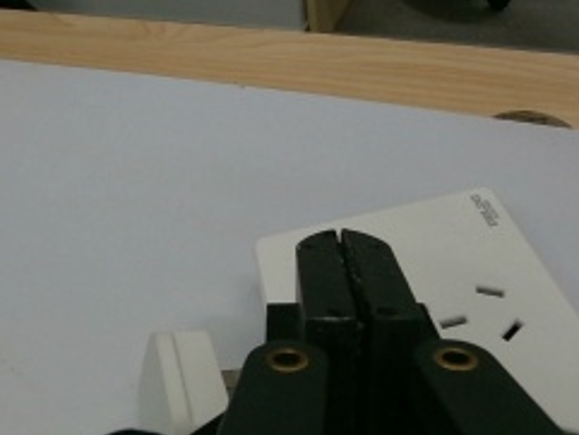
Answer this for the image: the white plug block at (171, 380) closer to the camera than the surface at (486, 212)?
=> yes
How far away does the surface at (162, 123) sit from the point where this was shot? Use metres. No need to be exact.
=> 0.27
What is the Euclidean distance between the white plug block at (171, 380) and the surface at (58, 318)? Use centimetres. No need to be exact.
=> 8
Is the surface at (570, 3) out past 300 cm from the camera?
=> no
